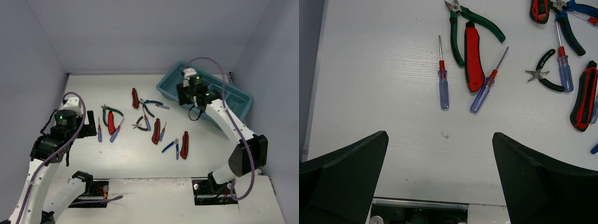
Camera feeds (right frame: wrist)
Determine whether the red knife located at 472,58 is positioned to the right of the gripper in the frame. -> yes
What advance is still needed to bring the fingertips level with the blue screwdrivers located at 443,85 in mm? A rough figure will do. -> approximately 204 millimeters
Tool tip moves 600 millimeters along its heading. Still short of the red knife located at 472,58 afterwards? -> no
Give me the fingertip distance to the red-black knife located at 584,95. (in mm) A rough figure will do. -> approximately 398 millimeters
